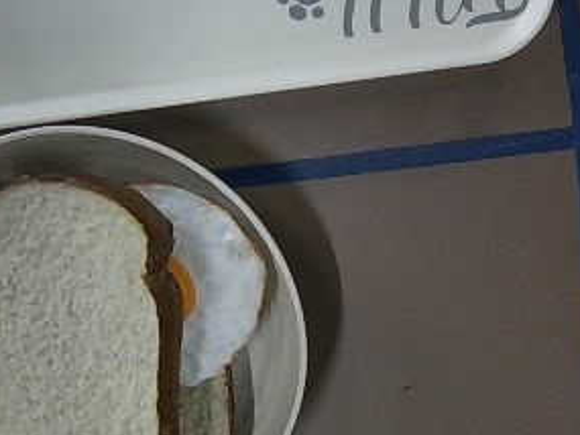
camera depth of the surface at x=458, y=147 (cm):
41.3
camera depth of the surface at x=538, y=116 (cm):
40.3
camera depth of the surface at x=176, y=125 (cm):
43.6
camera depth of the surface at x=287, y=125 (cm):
42.5
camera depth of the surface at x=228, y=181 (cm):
43.7
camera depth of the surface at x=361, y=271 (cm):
43.6
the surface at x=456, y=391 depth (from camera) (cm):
44.1
